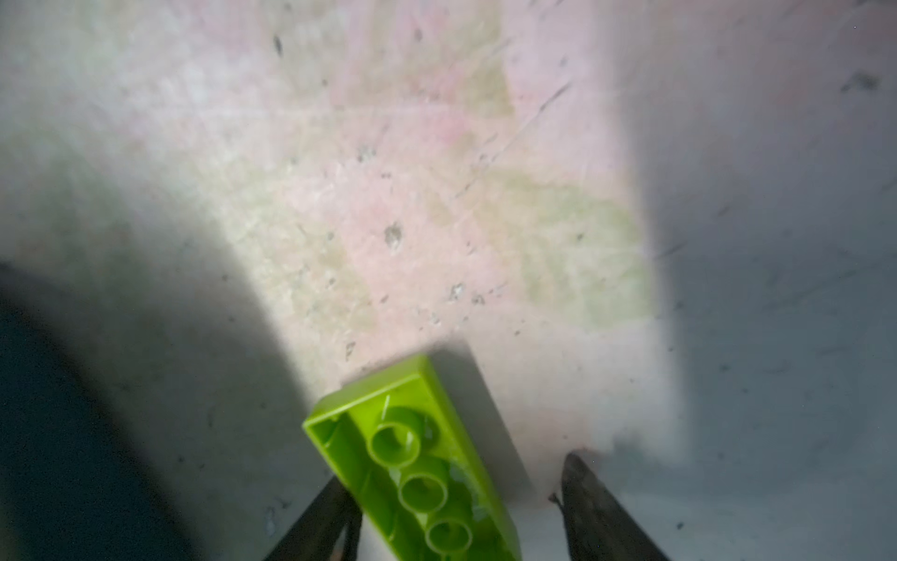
Measure how far the lime green lego is from the gripper's fingertips.
Answer:
2.7 cm
